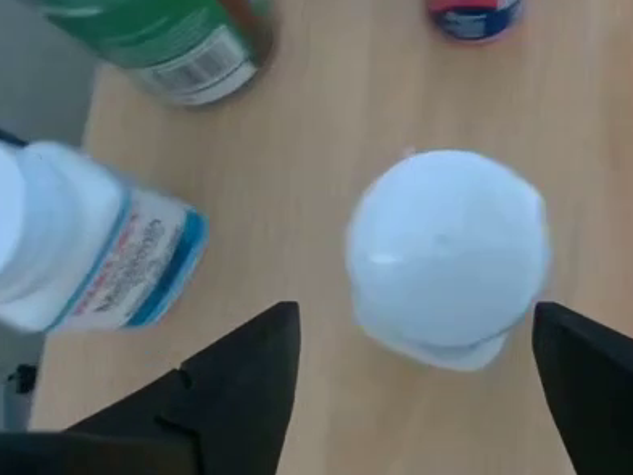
If one arm comes in from the left edge of the photo and another from the right, which arm is farther from the white-capped bottle seen at x=448, y=255, right or left? left
To carry something from the white-capped bottle seen at x=448, y=255 over to the blue-labelled bottle seen at x=31, y=258, which direction in the camera image does the arm travel, right or left? left
